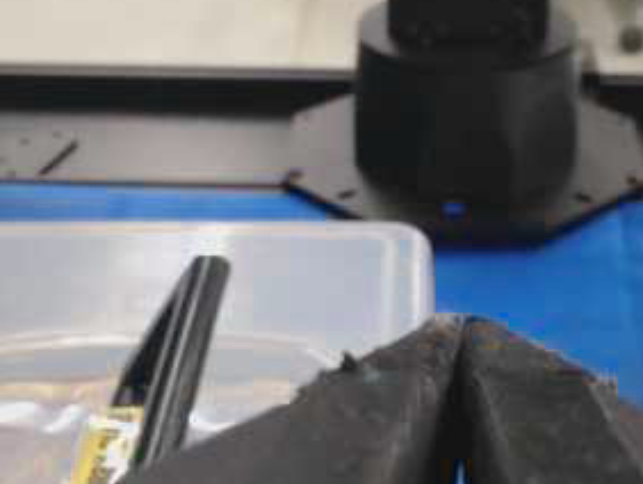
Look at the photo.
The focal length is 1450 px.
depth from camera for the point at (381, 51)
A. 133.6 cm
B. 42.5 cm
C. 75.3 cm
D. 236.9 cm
C.
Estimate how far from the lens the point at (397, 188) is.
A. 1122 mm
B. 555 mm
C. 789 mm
C.
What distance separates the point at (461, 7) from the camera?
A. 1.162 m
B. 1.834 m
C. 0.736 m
C.
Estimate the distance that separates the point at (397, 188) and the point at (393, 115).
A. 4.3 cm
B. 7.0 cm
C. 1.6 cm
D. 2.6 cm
A.
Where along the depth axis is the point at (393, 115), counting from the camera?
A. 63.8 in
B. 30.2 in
B.
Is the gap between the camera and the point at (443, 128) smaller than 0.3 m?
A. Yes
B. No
B.
